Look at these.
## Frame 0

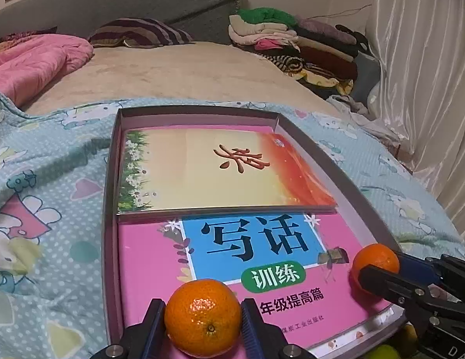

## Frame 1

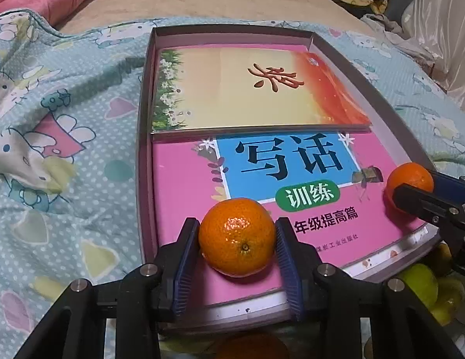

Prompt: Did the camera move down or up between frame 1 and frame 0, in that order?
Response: Up.

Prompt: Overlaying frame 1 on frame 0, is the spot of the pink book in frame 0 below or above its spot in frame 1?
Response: Below.

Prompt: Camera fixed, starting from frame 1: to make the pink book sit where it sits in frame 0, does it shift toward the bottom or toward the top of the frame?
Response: Toward the bottom.

